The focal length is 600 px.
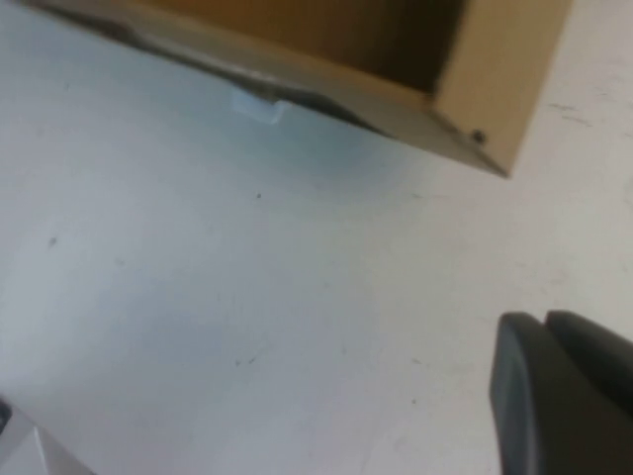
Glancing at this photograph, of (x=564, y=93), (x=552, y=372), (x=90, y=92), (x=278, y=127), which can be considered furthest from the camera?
(x=90, y=92)

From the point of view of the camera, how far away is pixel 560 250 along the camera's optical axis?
36.9 centimetres

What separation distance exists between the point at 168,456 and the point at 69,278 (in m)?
0.175

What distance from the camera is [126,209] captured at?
0.499 metres

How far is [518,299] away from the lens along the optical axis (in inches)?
14.58

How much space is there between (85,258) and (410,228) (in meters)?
0.273

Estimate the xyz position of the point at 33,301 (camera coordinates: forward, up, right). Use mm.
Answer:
(509, -48, -233)

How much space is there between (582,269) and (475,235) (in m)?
0.066

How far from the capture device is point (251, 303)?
0.435 m

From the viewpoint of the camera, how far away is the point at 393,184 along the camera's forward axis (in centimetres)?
42.0

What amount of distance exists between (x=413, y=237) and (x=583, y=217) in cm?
10.4

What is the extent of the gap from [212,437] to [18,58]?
42.8cm

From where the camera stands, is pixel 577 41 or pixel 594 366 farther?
pixel 577 41

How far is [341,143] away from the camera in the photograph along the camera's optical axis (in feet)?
1.451

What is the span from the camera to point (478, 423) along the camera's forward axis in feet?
1.180

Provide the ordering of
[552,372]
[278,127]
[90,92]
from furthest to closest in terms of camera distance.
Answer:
[90,92], [278,127], [552,372]

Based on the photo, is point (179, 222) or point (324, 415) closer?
point (324, 415)

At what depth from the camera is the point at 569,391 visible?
0.074 m

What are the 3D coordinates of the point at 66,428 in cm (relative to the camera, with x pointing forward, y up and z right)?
(46.2, -14.2, -18.5)

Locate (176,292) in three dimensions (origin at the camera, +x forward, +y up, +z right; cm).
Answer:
(46.0, -3.7, -10.2)

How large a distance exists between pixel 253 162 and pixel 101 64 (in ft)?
0.653

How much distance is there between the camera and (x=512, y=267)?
376mm

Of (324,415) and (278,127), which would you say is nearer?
(324,415)
